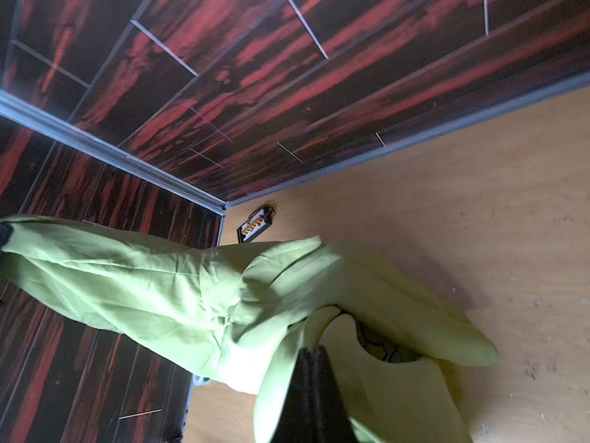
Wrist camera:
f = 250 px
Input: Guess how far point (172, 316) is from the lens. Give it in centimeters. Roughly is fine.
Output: 33
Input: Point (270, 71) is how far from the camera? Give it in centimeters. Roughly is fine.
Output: 46
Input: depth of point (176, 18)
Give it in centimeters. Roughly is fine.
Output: 39
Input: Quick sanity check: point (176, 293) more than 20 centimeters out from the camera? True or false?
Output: True.
